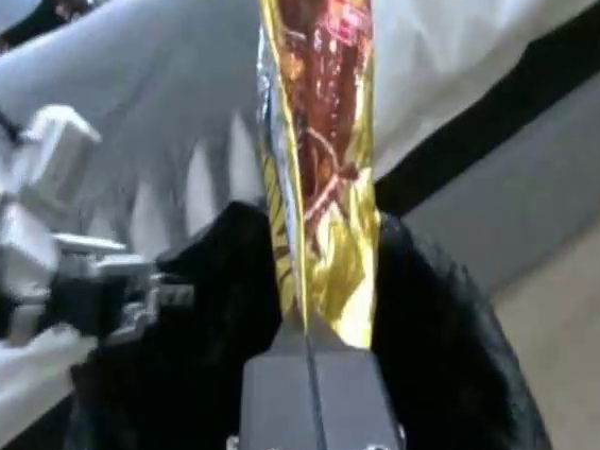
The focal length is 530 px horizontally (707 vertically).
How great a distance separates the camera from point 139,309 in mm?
310

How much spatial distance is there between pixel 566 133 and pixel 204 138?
0.68 metres

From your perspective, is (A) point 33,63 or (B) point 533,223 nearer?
(A) point 33,63

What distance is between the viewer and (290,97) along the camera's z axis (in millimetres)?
144

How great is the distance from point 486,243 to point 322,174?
848 mm

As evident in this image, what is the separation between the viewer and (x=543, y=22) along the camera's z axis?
85.8cm

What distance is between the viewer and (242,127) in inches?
25.65

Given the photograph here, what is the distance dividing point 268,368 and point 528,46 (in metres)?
0.89

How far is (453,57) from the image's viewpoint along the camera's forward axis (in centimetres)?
76.9

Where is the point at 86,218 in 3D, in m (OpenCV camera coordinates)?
(-0.246, -0.006, 0.587)

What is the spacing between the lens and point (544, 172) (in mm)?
956

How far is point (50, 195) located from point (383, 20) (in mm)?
519

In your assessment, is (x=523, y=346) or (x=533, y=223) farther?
(x=533, y=223)

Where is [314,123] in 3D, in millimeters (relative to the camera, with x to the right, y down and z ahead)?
(4, -21, 146)

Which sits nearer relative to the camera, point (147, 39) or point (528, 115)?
point (147, 39)

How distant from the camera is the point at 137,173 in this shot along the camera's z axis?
605 millimetres

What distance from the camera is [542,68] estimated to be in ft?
3.10

